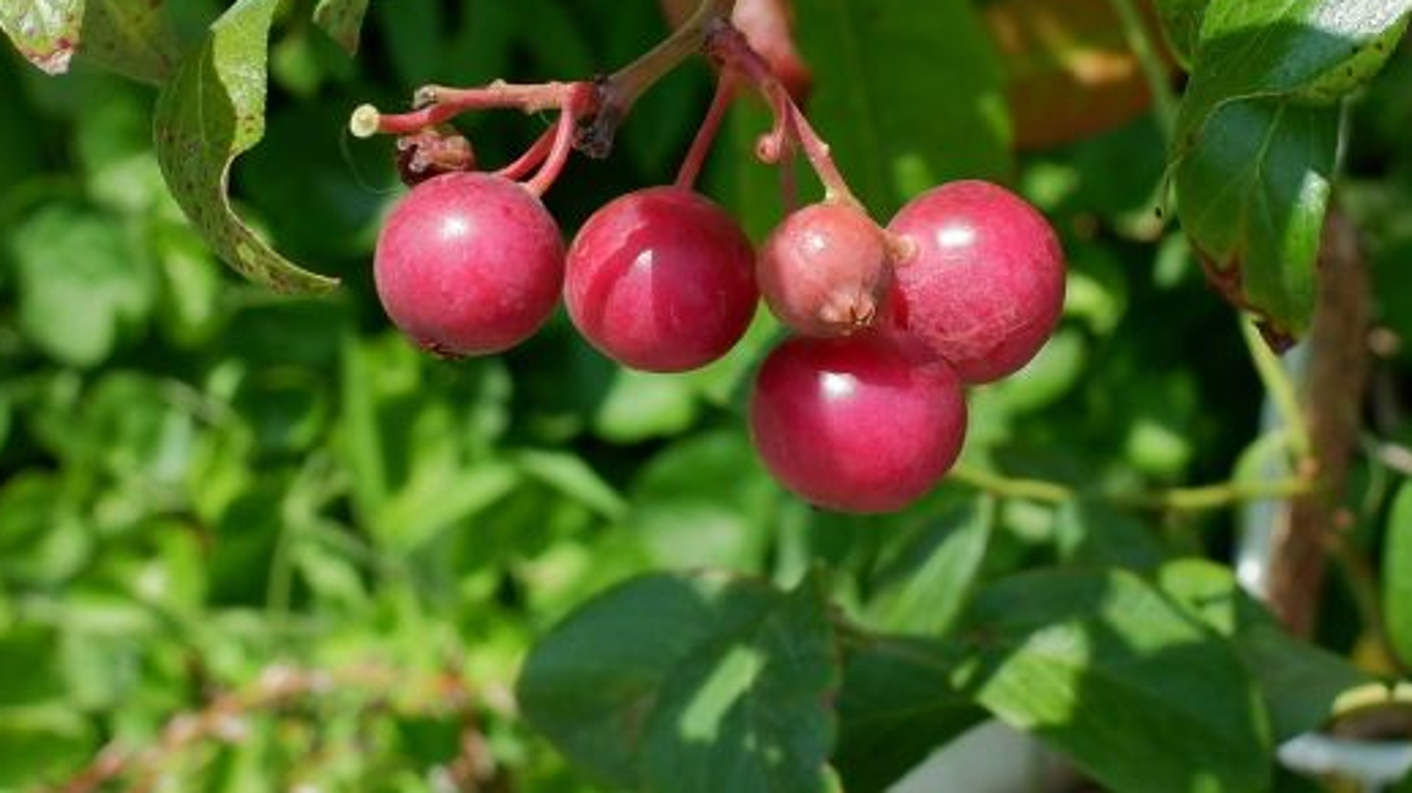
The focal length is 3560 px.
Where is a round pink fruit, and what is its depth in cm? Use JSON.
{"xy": [857, 421], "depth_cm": 21.9}
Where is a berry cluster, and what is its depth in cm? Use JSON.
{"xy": [712, 287], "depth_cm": 21.7}
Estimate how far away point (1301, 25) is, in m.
0.211
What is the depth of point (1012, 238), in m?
0.217
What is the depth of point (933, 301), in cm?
21.7
